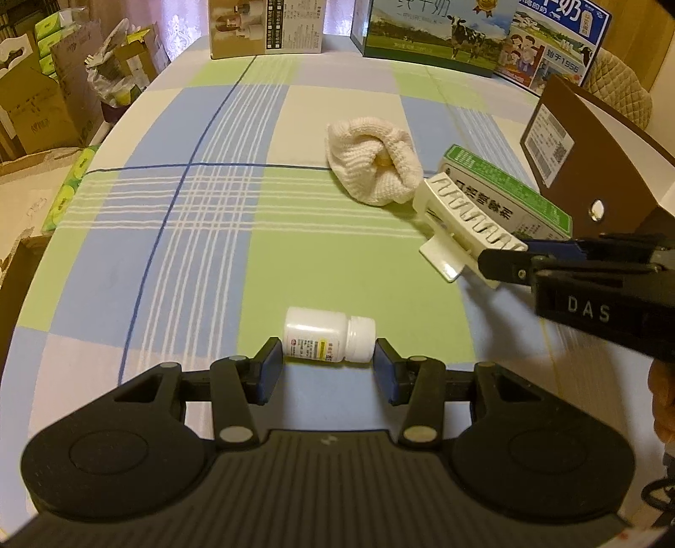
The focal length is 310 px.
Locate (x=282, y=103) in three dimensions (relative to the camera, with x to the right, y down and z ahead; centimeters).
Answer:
(-5.4, -19.0, 32.5)

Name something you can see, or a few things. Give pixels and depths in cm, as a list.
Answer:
- pill bottle [328,339]: 15.0 cm

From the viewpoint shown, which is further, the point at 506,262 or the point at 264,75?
the point at 264,75

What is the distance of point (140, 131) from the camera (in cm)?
28.3

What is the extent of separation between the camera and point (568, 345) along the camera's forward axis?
0.618 ft

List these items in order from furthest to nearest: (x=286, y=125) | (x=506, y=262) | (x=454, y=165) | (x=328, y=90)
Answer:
(x=328, y=90)
(x=286, y=125)
(x=454, y=165)
(x=506, y=262)

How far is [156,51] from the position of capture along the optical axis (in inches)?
27.80

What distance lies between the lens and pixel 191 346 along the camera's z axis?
0.553 ft

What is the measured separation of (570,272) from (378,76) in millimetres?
407

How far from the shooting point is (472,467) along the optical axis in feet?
0.153

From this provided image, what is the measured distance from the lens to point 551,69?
423 millimetres

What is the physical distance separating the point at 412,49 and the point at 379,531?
0.590 metres

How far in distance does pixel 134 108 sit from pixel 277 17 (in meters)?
0.250

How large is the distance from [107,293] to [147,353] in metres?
0.059

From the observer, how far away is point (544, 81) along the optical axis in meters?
0.452

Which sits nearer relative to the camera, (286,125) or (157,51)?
(286,125)

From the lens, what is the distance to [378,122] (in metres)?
0.208

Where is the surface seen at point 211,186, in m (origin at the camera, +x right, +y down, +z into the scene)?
(-0.098, -0.069, 0.243)
